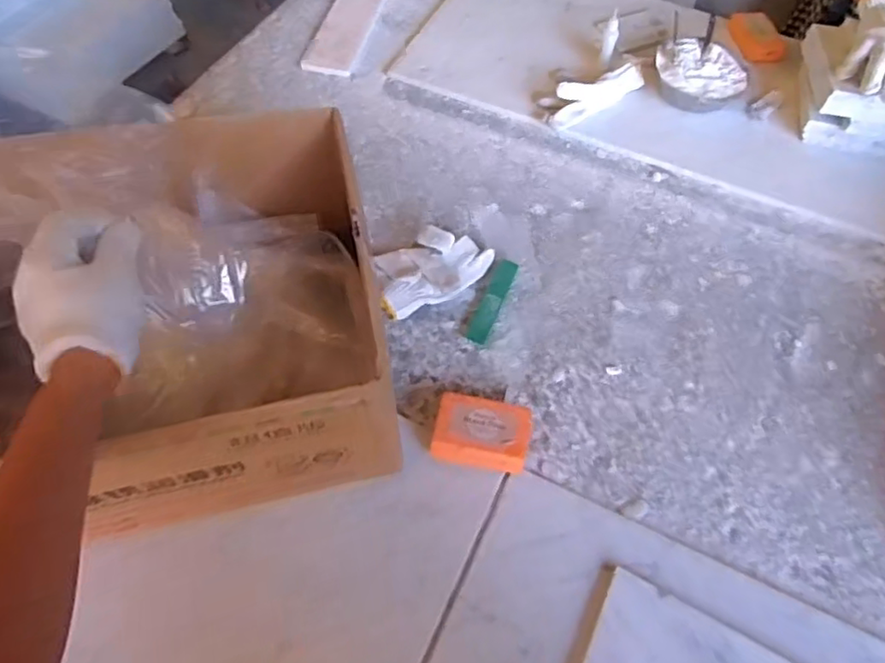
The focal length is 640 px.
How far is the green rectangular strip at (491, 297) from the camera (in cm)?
75.2
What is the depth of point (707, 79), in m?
0.96
